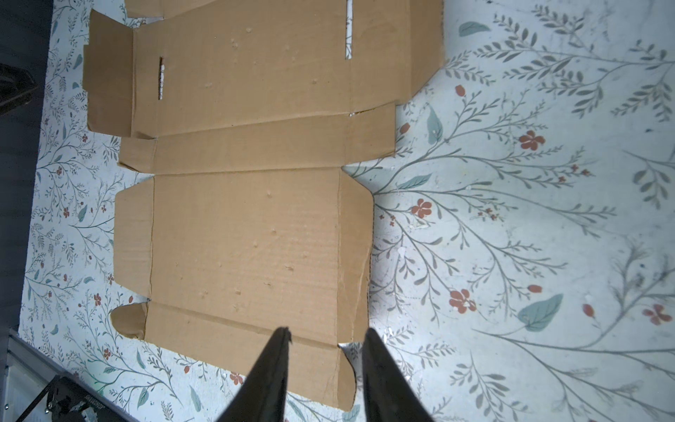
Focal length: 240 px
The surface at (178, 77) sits 32 centimeters from the camera.
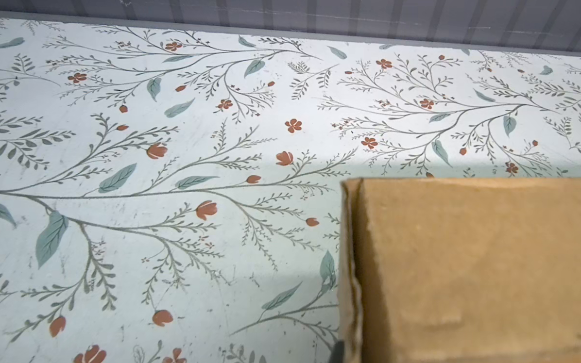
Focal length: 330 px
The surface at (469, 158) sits 29 centimeters from the camera.
